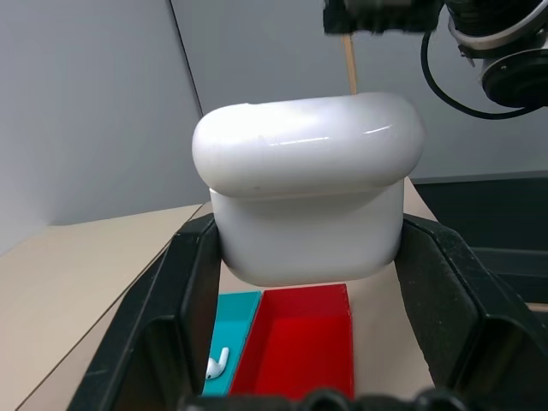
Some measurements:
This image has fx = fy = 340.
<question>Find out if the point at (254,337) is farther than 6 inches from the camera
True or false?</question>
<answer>true</answer>
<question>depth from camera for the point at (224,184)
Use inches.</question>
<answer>2.9 inches</answer>
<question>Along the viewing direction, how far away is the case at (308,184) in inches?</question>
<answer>2.8 inches</answer>
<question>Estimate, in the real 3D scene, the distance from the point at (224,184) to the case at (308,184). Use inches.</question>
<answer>0.7 inches</answer>
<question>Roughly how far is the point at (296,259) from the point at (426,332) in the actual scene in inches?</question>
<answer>1.4 inches</answer>
